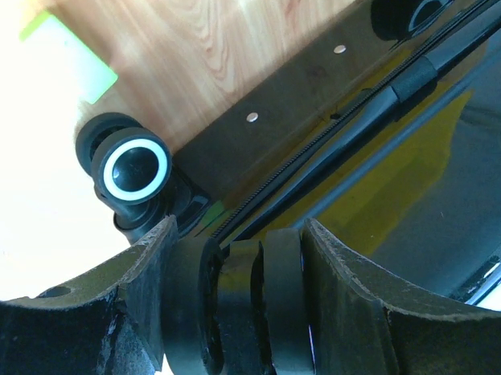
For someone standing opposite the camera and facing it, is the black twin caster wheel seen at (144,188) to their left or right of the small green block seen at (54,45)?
left
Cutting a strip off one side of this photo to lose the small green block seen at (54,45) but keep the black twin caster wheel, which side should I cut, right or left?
left
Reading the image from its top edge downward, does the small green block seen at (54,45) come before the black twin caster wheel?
yes
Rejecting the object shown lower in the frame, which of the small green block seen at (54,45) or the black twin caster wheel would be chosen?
the small green block
